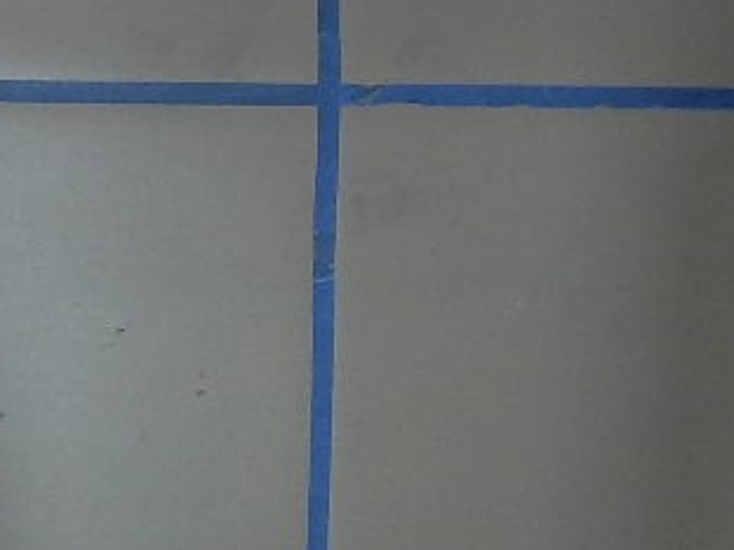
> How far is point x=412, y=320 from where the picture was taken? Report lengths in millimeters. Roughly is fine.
512
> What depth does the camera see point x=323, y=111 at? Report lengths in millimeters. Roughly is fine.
487
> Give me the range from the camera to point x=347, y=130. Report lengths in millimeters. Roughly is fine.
490
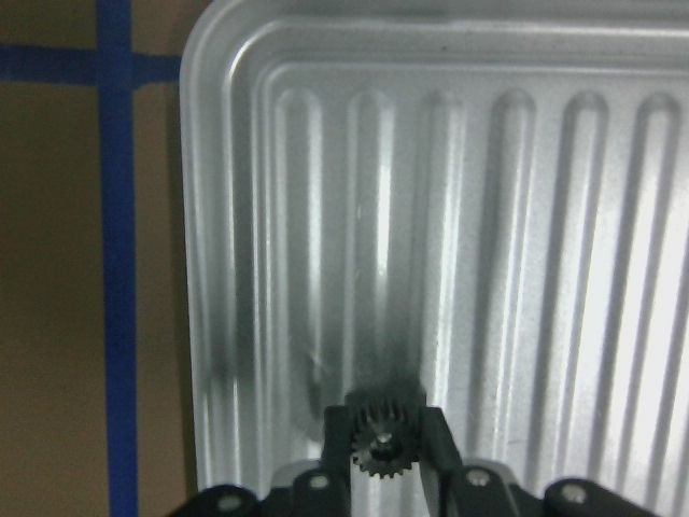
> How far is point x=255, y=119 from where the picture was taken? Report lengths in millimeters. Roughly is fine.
145
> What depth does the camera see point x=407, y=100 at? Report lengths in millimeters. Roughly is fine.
143
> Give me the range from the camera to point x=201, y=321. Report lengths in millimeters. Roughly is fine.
156
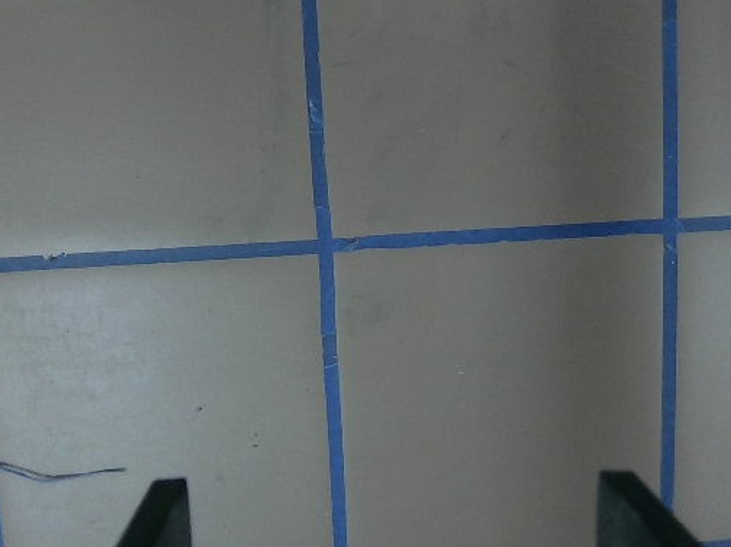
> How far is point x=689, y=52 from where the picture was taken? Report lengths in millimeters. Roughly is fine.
451
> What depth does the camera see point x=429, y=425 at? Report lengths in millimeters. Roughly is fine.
485
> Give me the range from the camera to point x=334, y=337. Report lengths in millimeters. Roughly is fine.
470
